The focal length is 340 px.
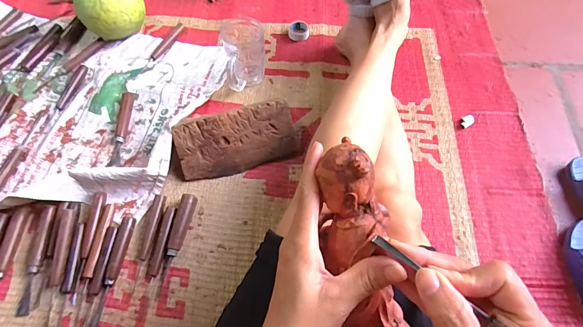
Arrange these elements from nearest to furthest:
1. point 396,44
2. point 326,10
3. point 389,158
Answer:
point 389,158
point 396,44
point 326,10

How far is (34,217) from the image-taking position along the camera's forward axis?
1.868 feet

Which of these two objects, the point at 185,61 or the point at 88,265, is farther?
the point at 185,61

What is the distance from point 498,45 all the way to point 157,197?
2.438ft

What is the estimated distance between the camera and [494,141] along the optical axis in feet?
2.00

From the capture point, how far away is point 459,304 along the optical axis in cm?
19.7

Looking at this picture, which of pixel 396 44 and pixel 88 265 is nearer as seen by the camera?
pixel 88 265

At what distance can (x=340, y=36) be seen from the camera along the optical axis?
0.69m

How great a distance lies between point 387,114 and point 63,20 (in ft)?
2.65

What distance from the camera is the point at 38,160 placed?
0.63 meters

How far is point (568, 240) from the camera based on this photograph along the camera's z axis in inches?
19.83

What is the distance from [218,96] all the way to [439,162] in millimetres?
440

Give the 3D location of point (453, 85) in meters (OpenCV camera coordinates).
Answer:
(0.321, -0.156, 0.675)

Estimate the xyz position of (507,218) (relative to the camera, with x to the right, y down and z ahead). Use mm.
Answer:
(344, 88, 541)

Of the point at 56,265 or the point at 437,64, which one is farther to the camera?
the point at 437,64

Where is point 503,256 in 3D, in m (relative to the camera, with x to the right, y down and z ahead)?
(0.320, 0.140, 0.513)

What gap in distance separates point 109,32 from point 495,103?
0.79m

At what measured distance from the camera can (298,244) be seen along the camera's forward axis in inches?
9.53

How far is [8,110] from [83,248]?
36.8 centimetres

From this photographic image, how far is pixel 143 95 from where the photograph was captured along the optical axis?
27.13 inches

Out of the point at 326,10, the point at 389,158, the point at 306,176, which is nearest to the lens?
the point at 306,176

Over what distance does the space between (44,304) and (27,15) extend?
0.71 m

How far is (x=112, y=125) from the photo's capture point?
0.66 m
